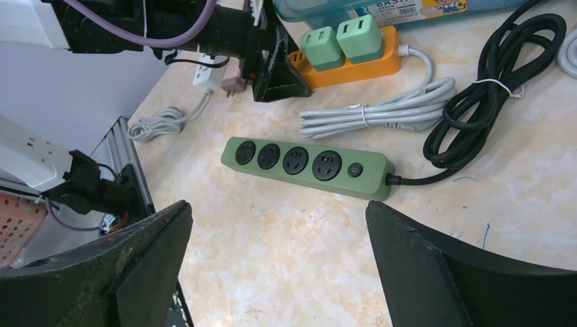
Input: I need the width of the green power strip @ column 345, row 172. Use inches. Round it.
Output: 2 inches
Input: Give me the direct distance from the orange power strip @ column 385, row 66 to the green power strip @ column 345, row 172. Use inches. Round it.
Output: 6 inches
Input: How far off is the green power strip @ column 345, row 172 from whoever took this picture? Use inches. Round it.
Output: 12 inches
